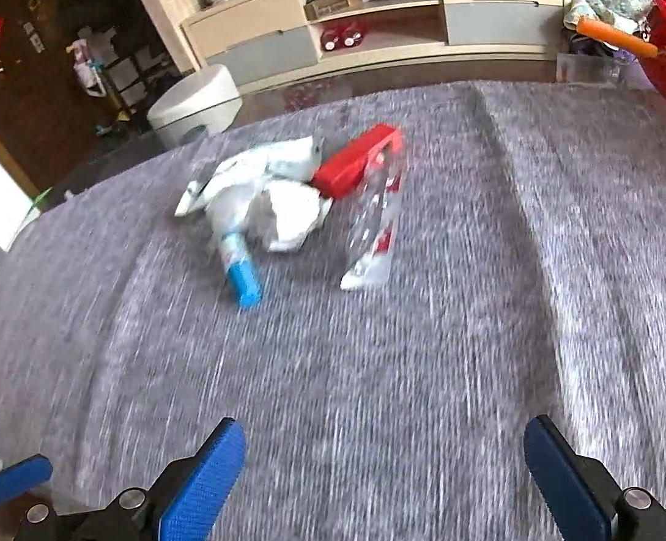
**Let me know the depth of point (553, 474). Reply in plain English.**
Roughly 0.073 m from the viewpoint.

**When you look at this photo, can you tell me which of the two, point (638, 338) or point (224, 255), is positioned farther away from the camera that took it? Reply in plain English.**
The farther one is point (224, 255).

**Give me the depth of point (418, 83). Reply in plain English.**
0.392 m.

